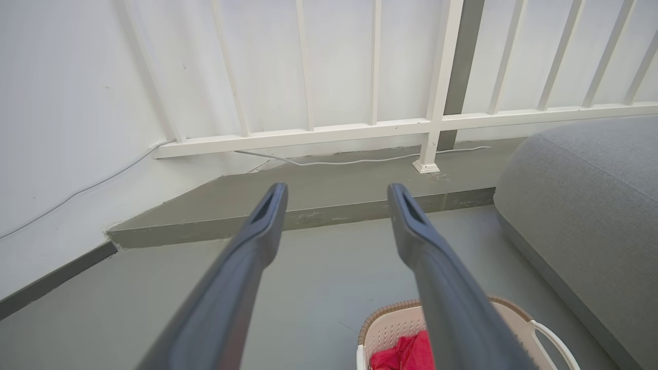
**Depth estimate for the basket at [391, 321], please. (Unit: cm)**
Maybe 42.3 centimetres.

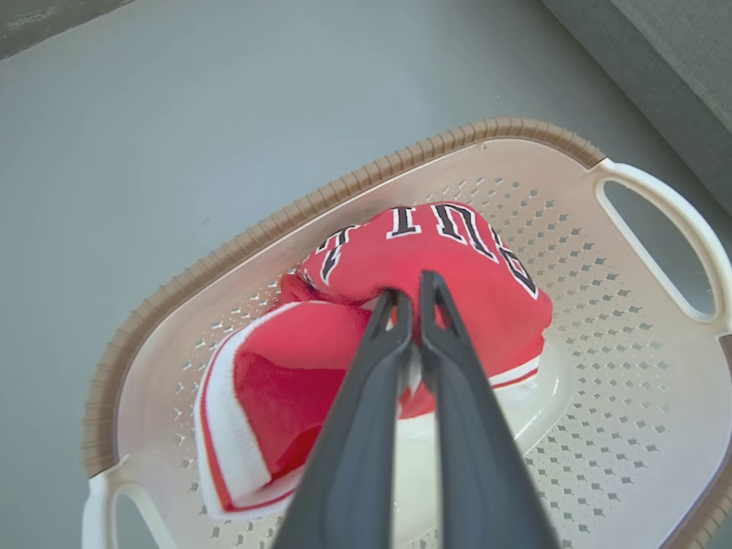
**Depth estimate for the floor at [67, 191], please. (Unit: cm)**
Maybe 32.4 centimetres.

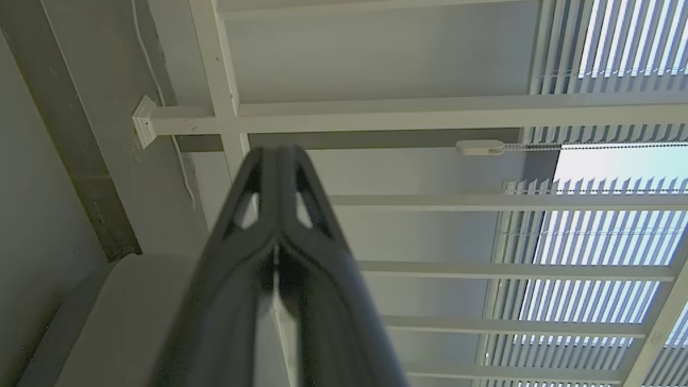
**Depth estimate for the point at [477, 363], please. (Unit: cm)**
Maybe 145.2 centimetres.

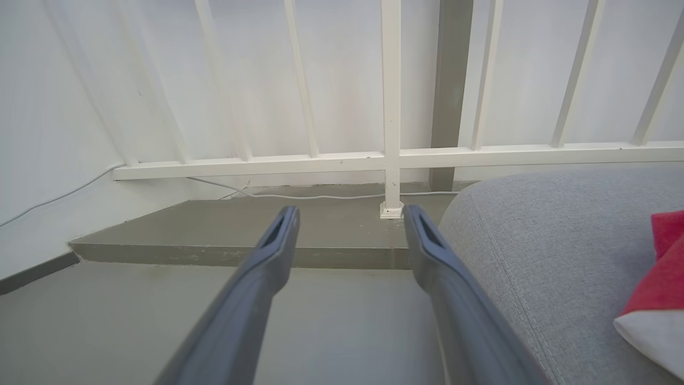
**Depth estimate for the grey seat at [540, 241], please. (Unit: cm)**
Maybe 24.9 centimetres.

